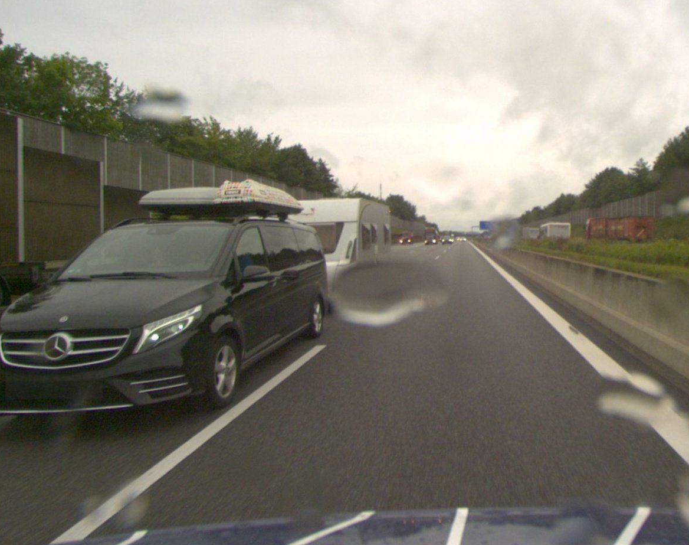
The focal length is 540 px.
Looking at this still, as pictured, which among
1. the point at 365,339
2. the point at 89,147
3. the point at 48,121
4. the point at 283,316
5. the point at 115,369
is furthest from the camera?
the point at 89,147

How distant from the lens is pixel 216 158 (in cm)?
6213

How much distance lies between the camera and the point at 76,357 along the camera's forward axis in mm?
4932

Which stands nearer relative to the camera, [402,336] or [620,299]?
[620,299]

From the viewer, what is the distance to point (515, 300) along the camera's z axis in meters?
12.7

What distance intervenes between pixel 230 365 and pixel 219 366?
0.26m

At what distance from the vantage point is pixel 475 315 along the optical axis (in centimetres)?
1089

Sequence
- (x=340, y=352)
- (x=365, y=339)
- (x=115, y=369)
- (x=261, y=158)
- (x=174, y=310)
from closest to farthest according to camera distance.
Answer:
(x=115, y=369) < (x=174, y=310) < (x=340, y=352) < (x=365, y=339) < (x=261, y=158)

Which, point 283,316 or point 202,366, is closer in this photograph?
point 202,366

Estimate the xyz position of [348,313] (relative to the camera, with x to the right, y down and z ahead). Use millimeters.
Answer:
(229, 891, 12082)

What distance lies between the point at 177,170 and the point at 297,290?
48.5m

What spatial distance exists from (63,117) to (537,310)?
3803 cm

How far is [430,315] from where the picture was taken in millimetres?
11312

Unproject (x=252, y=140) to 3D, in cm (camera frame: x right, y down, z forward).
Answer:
(-1103, -1724, 7341)

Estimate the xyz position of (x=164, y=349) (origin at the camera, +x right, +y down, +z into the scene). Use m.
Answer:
(-1.40, 0.62, 4.93)

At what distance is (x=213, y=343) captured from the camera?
532 centimetres

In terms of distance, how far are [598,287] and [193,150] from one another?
49722 millimetres

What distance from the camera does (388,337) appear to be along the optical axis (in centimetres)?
905

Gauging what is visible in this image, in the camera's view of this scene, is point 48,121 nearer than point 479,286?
No

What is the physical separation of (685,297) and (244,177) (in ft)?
204

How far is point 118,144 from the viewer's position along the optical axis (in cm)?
4436

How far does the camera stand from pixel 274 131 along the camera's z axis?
80149mm

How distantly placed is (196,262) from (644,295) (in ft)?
19.8
